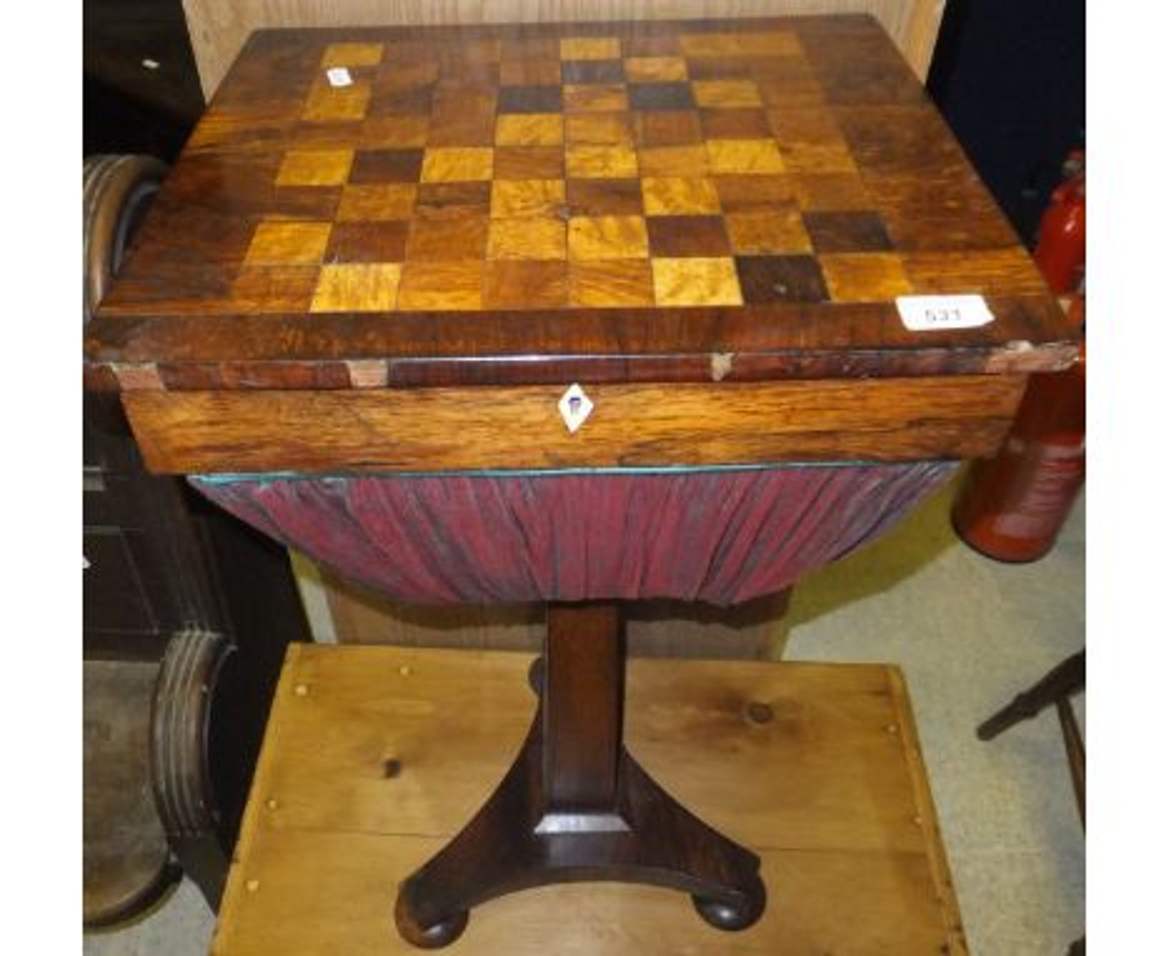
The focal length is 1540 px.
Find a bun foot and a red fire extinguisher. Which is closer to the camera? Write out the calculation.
Bun foot: at (734, 909), depth: about 121.3 cm
Red fire extinguisher: at (1042, 419), depth: about 157.4 cm
Comparison: 121.3 < 157.4
Closer to the camera: bun foot
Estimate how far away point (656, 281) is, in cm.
86.1
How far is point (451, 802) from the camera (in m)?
1.30
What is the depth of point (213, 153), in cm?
96.3
